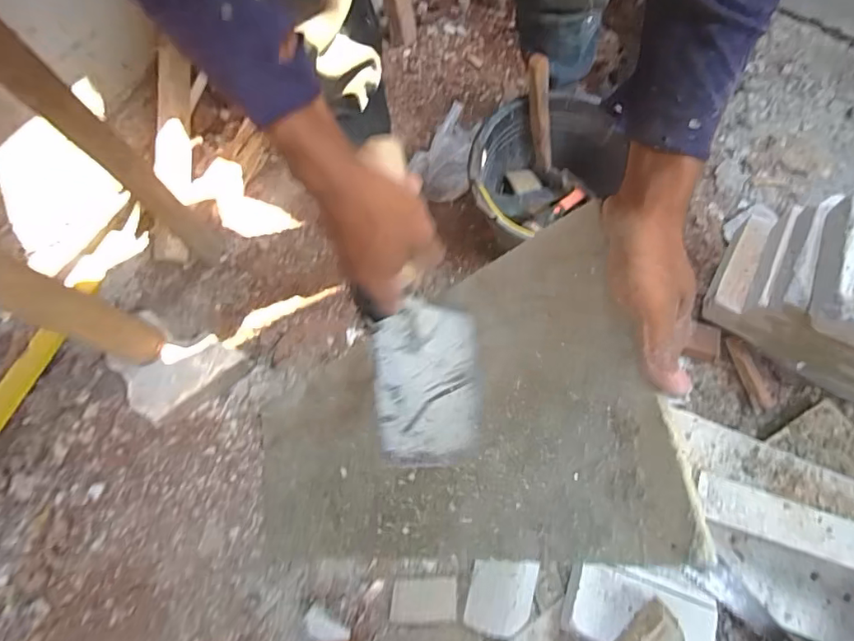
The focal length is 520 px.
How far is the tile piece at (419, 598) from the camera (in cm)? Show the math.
Opposite edges: (390, 601), (458, 601)
Real size ≈ 10.3 cm
Size in pixels = 458 − 390 = 68 px
Depth = focal length × real size ÷ size in pixels = 520 × 10.3 ÷ 68 = 78.8 cm
